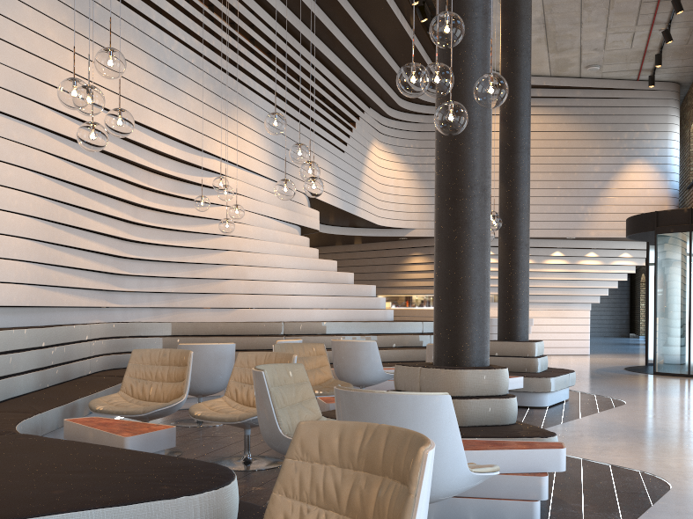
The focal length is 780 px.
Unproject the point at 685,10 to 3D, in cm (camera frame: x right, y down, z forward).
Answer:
(571, -417, 1325)

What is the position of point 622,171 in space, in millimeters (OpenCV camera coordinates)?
(6074, -1924, 17135)

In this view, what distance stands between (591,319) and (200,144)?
27.3 metres

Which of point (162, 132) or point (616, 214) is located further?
point (616, 214)

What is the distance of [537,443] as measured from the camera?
409 cm

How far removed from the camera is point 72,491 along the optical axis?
2198mm

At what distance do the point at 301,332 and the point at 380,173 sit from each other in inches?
291

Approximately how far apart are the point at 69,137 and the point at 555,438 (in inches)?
187

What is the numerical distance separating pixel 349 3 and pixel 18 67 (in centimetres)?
699

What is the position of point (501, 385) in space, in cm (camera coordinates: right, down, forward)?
(98, 80, 486)

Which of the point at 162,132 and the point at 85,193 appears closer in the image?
the point at 85,193

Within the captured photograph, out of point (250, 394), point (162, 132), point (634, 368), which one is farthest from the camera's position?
point (634, 368)

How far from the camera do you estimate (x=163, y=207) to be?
8.72 meters

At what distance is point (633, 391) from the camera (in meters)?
10.3

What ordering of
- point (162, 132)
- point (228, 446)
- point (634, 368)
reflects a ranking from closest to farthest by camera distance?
point (228, 446), point (162, 132), point (634, 368)

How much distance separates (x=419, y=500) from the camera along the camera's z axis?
1.76 metres

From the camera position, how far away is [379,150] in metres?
16.7

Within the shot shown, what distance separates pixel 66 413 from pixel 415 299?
543 inches

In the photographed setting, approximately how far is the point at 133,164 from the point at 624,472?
5500mm

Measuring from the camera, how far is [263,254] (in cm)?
1020

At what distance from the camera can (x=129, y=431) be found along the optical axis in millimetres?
4451

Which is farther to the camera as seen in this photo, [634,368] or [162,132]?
[634,368]

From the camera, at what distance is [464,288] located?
197 inches
